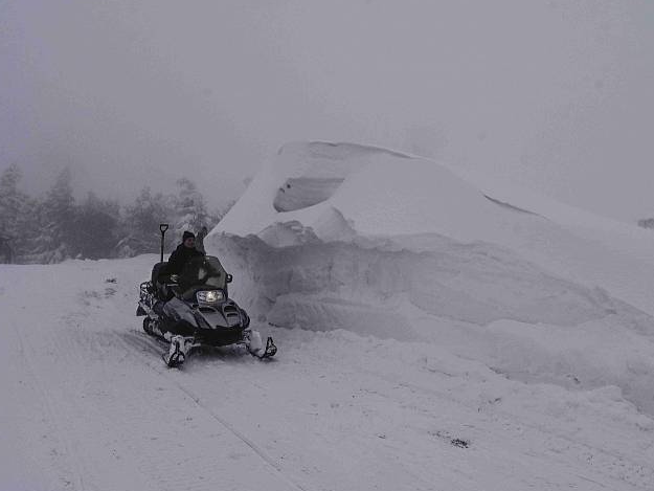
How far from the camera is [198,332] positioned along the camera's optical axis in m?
7.47

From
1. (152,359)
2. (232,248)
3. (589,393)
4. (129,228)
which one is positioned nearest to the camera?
(589,393)

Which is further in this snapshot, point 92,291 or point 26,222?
point 26,222

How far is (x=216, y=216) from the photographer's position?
166 feet

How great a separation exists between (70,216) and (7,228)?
557 centimetres

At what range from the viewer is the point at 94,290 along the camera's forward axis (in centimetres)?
1852

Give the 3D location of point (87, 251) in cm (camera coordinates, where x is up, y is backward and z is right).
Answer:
(-64, -5158, -2591)

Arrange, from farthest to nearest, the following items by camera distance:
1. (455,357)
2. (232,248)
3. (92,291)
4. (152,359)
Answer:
(92,291) → (232,248) → (152,359) → (455,357)

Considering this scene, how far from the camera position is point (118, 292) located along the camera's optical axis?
19.2 m

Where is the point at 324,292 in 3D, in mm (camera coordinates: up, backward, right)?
(-1002, -9786, -29)

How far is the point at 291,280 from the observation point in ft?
35.7

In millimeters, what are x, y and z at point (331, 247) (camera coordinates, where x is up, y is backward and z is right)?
(-41, -9734, 104)

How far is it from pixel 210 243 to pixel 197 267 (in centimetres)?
522

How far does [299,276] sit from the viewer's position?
1057 cm

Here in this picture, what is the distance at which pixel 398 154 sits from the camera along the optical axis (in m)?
10.1

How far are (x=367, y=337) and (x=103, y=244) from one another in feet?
167

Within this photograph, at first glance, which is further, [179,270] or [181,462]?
[179,270]

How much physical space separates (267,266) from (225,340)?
4391 millimetres

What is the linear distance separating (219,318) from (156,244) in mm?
44127

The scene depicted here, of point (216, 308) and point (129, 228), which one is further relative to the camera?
point (129, 228)

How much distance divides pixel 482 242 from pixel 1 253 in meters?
52.6

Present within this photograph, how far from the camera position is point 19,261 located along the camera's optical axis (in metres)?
51.4

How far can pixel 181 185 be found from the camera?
1680 inches
